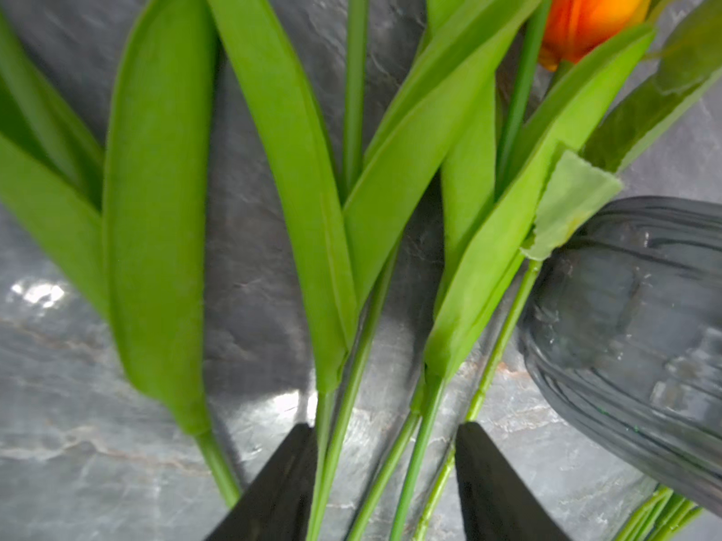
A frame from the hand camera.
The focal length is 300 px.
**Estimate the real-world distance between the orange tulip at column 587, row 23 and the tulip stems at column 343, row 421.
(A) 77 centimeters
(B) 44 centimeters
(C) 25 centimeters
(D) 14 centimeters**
(D) 14 centimeters

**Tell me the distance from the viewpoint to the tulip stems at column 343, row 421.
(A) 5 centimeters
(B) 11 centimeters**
(B) 11 centimeters

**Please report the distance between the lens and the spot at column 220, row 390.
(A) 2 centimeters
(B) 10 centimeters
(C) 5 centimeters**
(B) 10 centimeters

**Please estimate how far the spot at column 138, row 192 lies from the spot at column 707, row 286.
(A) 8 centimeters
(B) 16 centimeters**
(B) 16 centimeters

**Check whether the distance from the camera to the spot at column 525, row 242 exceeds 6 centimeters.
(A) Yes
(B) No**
(A) Yes

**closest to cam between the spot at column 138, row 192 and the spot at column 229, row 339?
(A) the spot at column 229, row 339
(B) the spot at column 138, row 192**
(B) the spot at column 138, row 192

